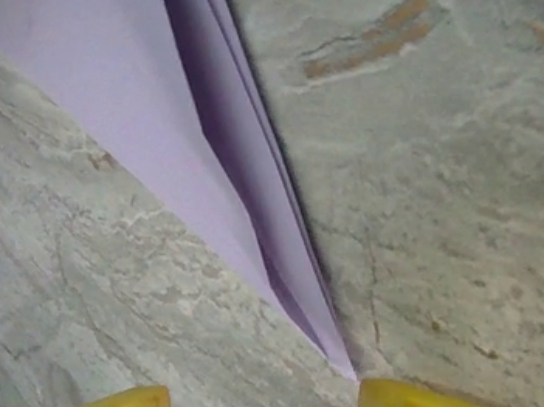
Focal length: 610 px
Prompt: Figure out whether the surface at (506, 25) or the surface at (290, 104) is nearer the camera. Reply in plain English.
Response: Of the surface at (290, 104) and the surface at (506, 25), the camera is closer to the surface at (506, 25).

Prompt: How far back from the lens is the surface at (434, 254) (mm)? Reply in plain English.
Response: Relative to the camera, the surface at (434, 254) sits at a depth of 86 millimeters.

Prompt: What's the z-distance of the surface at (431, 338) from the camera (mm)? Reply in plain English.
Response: The surface at (431, 338) is at a depth of 92 millimeters.

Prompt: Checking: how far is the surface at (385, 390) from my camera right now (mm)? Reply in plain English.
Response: The surface at (385, 390) lies at roughly 86 millimeters from the camera.

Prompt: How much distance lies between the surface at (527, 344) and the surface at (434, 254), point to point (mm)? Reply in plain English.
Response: A string stretched from the surface at (527, 344) to the surface at (434, 254) would measure 17 millimeters.

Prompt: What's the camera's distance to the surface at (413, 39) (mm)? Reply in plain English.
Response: The surface at (413, 39) appears at a camera distance of 77 millimeters.

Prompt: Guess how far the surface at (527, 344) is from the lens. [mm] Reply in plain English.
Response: The distance between the lens and the surface at (527, 344) is 81 millimeters.

